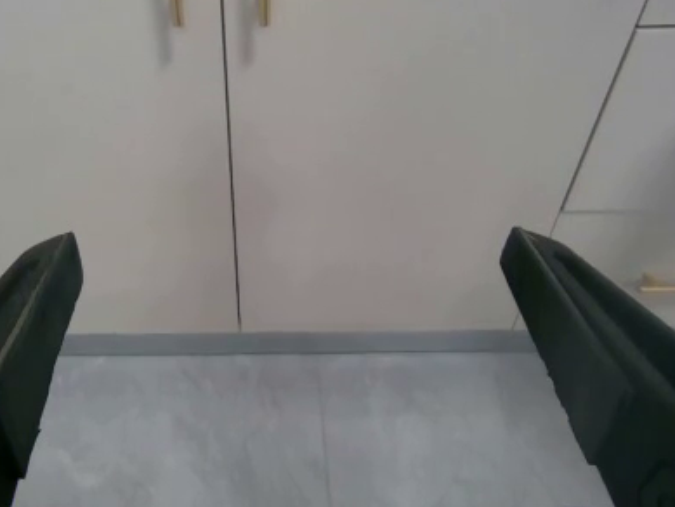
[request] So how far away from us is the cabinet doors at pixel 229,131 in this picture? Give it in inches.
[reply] Looking through the camera, the cabinet doors at pixel 229,131 is about 25.1 in away.
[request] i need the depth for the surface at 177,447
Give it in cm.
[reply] Relative to the camera, the surface at 177,447 sits at a depth of 84.2 cm.
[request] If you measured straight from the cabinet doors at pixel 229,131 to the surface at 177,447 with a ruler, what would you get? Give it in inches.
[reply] The distance of the cabinet doors at pixel 229,131 from the surface at 177,447 is about 19.6 in.
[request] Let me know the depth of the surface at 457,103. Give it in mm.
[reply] The camera sees the surface at 457,103 at a depth of 658 mm.
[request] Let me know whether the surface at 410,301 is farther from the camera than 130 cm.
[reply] No
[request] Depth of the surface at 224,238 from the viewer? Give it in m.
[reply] In camera coordinates, the surface at 224,238 has a depth of 0.743 m.
